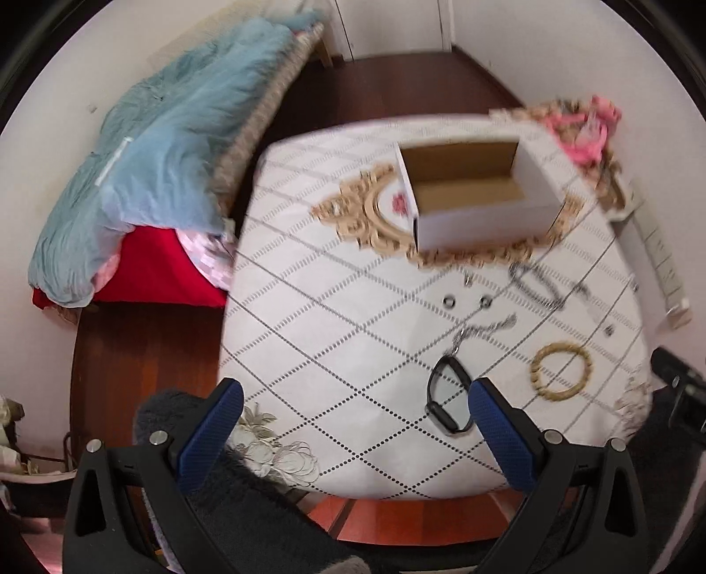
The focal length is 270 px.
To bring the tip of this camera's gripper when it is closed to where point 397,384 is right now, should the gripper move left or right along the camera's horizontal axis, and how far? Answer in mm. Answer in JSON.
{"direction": "right", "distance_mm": 43}

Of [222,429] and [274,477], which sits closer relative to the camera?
[222,429]

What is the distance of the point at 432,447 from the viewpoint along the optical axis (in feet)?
0.758

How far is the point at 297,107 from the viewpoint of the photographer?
135.8 centimetres

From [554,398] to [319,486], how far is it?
26.4 centimetres

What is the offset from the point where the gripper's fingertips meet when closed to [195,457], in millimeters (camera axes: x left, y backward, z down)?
(51, 66, 15)

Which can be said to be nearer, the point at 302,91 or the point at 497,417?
the point at 497,417

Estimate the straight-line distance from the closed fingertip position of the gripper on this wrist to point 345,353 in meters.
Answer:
0.157

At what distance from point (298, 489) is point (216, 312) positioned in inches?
31.61

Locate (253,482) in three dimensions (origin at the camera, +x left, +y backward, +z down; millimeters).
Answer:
(108, -225, 193)

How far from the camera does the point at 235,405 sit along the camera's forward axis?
9.9 cm

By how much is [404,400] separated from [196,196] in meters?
0.445

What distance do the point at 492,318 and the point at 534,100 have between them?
4.347 feet

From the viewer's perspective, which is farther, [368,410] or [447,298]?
[447,298]

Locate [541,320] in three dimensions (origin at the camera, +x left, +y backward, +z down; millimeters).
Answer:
(-207, -250, 23)

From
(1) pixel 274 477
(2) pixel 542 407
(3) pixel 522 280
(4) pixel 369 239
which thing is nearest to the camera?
(2) pixel 542 407

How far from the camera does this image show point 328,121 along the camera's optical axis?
1.209 meters

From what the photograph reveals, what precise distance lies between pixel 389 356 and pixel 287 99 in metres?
1.932

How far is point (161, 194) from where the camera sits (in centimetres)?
35.2

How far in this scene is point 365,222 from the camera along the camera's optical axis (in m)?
0.345

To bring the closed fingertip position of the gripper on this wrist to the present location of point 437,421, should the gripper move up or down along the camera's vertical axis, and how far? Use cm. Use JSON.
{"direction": "down", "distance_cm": 8.5}

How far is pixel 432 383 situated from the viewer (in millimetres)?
256

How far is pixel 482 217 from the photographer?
249 millimetres

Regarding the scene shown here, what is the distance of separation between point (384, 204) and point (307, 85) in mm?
1872

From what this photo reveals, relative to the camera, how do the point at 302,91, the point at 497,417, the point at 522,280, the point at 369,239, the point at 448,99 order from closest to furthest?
the point at 497,417 → the point at 522,280 → the point at 369,239 → the point at 448,99 → the point at 302,91

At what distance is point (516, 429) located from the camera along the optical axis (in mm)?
70

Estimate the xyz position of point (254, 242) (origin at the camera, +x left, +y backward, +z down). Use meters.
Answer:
(0.149, -0.374, -0.086)
